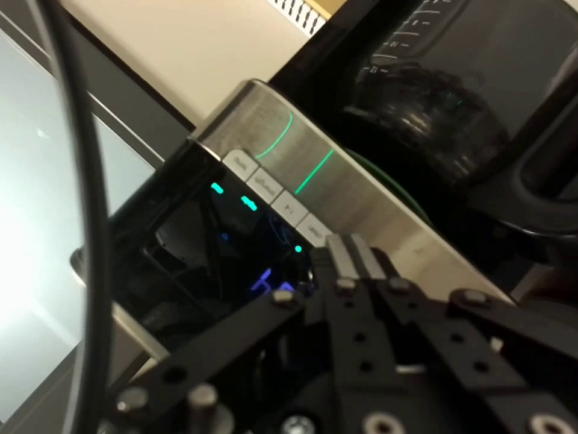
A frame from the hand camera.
Between pixel x=304, y=51 and the lit black display seen at x=217, y=242, the object deeper in the scene is pixel x=304, y=51.
Of pixel x=232, y=369 and pixel x=309, y=60, the one sitting further away is pixel x=309, y=60.
Depth-wise, pixel x=8, y=39 exceeds pixel x=150, y=289 by 44.1cm.
Judging by eye, pixel x=49, y=316 is 66.1cm from the camera.
